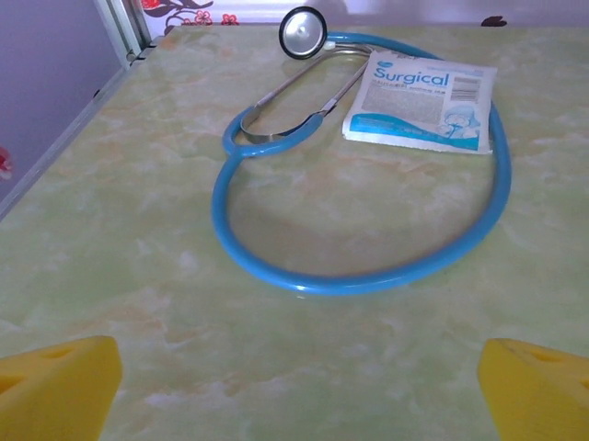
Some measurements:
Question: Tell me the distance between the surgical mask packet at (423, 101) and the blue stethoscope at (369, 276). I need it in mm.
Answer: 154 millimetres

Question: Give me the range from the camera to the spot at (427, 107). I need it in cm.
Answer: 26.0 centimetres

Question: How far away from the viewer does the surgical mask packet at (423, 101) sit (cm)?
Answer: 26.3 centimetres

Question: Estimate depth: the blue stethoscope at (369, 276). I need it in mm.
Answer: 178 millimetres

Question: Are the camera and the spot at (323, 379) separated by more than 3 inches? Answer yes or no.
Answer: Yes

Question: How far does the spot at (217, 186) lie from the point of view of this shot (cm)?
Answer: 22.3 centimetres

